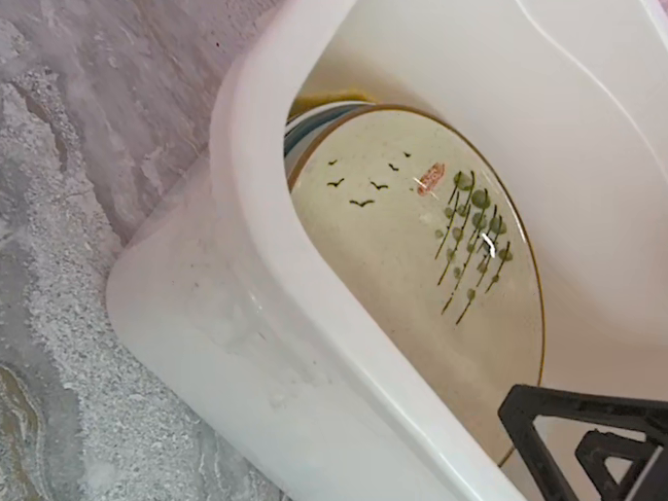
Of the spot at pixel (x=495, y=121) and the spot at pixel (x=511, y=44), the spot at pixel (x=511, y=44) is higher.
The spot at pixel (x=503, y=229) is 7 centimeters above the work surface.
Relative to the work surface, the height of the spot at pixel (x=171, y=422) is 0 centimeters.
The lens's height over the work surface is 32 centimeters.
